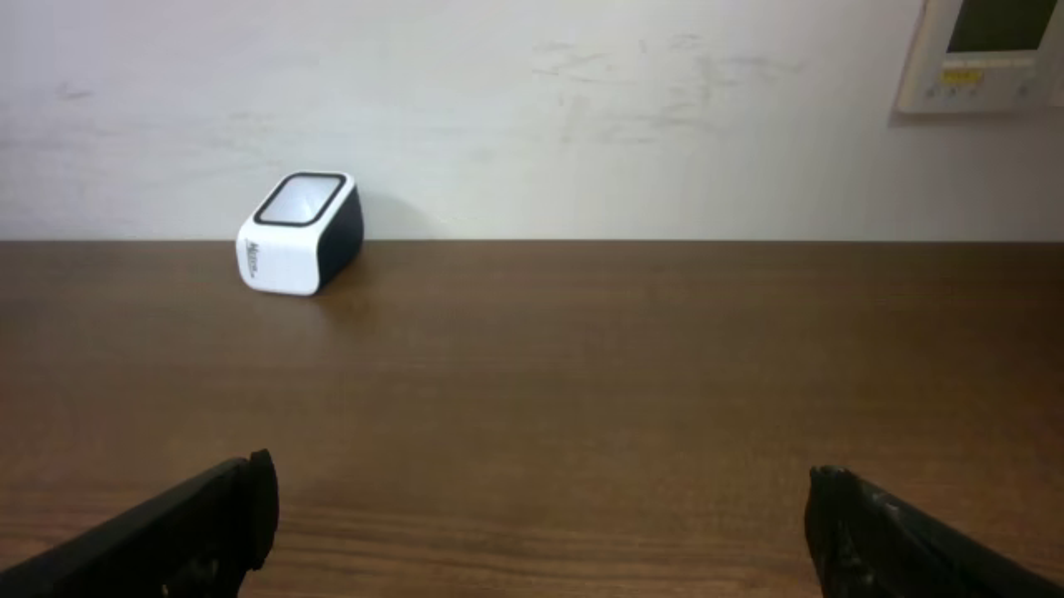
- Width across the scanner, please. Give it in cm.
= 12.7
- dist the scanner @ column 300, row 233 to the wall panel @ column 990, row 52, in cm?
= 70.7
